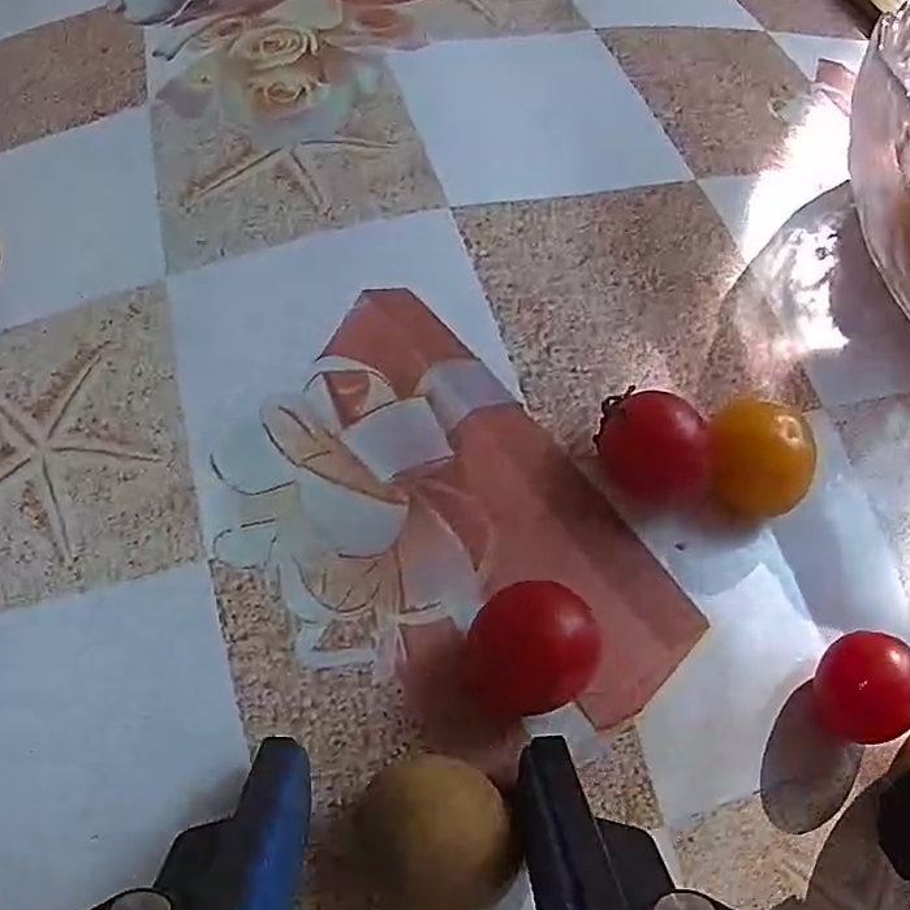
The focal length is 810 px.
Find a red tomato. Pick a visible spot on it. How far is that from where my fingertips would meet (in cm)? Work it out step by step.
Where the fingertips would meet: pixel (412, 762), depth ≈ 13.1 cm
Red tomato: pixel (533, 648), depth ≈ 11.9 cm
Forward = object depth - fingertip depth = 11.9 - 13.1 = -1.2 cm
Right of the fingertips ≈ 1.8 cm
Down from the fingertips ≈ -2.0 cm
Total distance = sqrt(forward^2 + right^2 + down^2) = sqrt((-1.2)^2 + 1.8^2 + (-2.0)^2) = 2.9 cm
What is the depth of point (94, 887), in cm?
12.0
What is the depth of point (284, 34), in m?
0.19
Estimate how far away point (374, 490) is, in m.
0.14
